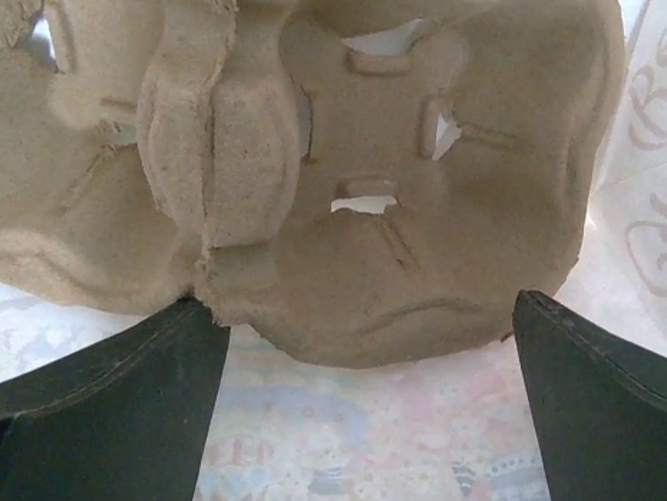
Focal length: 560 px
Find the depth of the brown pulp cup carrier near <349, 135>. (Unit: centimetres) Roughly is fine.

Approx. 16 cm.

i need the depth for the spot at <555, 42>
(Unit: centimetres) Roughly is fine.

Approx. 13 cm.

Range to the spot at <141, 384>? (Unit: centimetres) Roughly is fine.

Approx. 10 cm.

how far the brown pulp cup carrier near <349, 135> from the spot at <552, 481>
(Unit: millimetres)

Approx. 101 mm.

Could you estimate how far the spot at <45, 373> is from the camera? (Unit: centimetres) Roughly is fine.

Approx. 9 cm.

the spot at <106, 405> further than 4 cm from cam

Yes.

